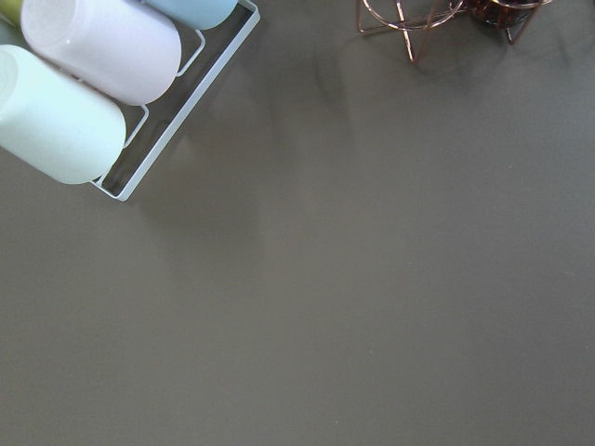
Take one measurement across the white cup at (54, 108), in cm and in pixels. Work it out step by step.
Actual size ~ 6.2 cm
Endpoints: (24, 160), (72, 79)
Size in the image = sqrt((72 - 24)**2 + (160 - 79)**2) = 94 px
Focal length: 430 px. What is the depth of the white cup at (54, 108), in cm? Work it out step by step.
Distance = focal length * actual size / size in the image = 430 * 6.2 / 94 = 28.4 cm
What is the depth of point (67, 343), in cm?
38.6
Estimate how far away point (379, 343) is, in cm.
35.8
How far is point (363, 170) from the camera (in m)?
0.380
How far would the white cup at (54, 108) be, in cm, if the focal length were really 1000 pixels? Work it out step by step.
Distance = focal length * actual size / size in the image = 1000 * 6.2 / 94 = 66.0 cm
